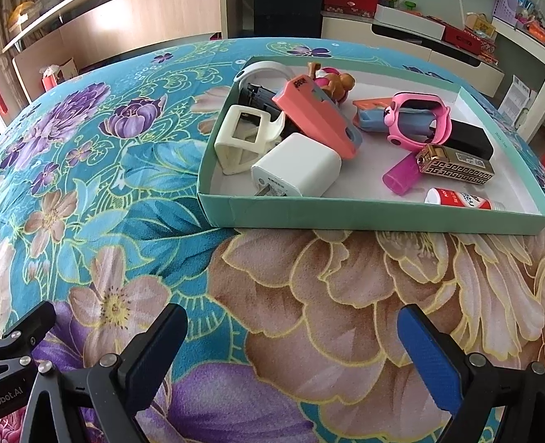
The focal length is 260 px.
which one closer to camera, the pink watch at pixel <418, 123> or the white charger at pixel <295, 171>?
white charger
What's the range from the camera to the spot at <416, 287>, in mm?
127
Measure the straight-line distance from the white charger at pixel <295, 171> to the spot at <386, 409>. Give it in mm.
141
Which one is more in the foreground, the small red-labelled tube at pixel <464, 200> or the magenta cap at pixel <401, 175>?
small red-labelled tube
